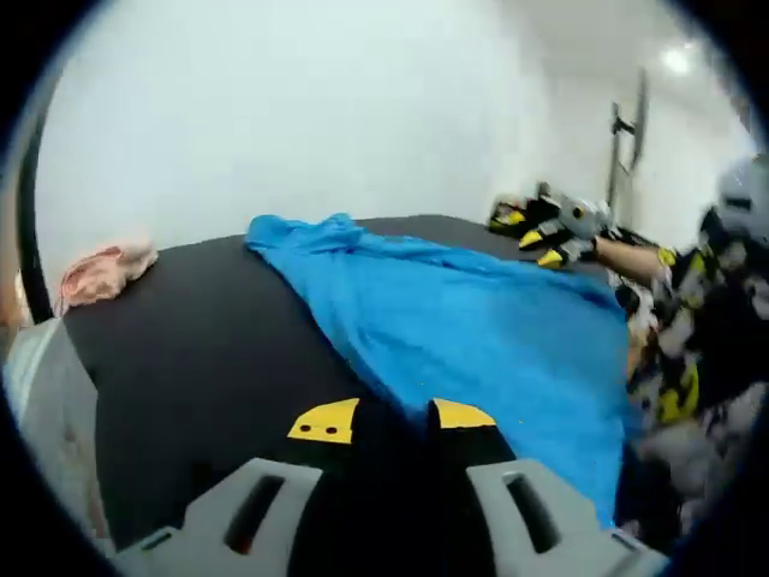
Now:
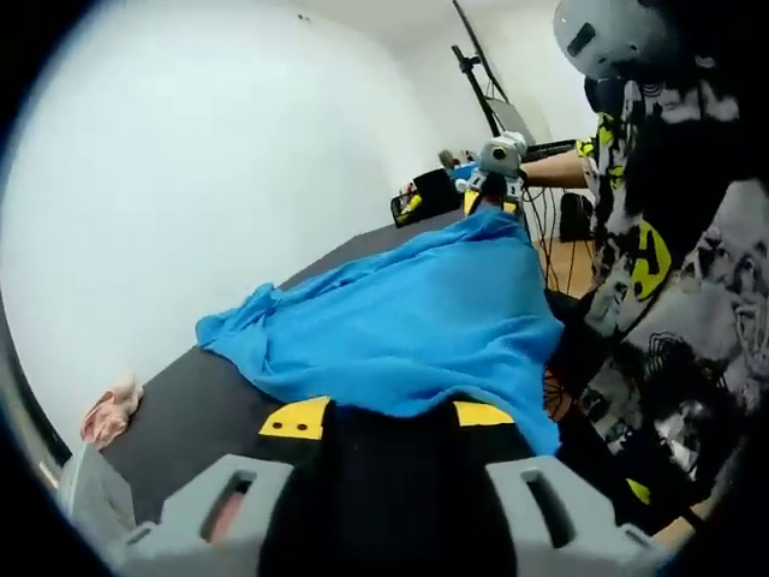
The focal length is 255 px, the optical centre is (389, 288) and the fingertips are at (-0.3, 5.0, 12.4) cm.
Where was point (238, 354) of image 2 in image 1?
[305, 280]
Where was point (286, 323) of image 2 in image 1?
[378, 277]
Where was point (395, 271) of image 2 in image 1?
[503, 284]
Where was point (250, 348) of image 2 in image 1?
[324, 281]
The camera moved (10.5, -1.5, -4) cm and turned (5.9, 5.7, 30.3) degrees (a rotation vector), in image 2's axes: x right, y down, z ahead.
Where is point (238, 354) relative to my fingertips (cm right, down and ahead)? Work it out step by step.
Match in image 1: (305, 280)
Lens distortion: too large to triangulate
Depth ≈ 28.3 cm
Right of the camera ≈ -19.8 cm
Down from the camera ≈ 8.6 cm
From the fingertips = (right, down, depth) − fingertips = (-19.8, 8.6, 28.3) − (-0.3, 5.0, 12.4) = (-19.5, 3.6, 15.9) cm
Would the fingertips close on that exact spot? no
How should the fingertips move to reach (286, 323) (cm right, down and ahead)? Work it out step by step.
Match in image 1: (378, 277)
Lens distortion: too large to triangulate
Depth ≈ 33.5 cm
Right of the camera ≈ -14.5 cm
Down from the camera ≈ 5.0 cm
From the fingertips = (right, down, depth) − fingertips = (-14.5, 5.0, 33.5) − (-0.3, 5.0, 12.4) = (-14.2, 0.0, 21.1) cm
Would the fingertips close on that exact spot? no
